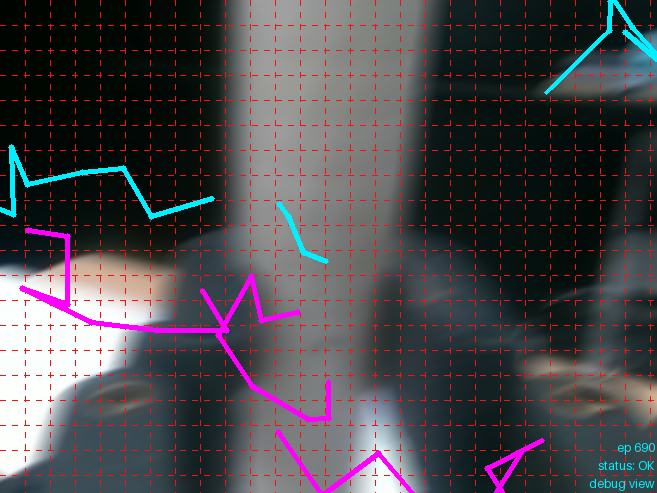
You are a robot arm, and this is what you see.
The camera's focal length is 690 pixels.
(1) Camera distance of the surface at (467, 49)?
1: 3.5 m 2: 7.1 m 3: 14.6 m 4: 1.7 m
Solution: 4
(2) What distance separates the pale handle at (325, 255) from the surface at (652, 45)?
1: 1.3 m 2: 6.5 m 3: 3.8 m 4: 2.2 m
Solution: 1
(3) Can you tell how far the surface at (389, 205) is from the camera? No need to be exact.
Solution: 0.1 m
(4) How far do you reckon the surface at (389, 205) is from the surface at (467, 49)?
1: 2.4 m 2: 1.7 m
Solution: 2
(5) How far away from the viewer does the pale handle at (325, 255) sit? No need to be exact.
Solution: 0.1 m
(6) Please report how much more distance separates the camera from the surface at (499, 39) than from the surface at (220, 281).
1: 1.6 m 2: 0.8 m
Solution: 1
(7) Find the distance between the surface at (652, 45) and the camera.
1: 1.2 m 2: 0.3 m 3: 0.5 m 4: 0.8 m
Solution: 1
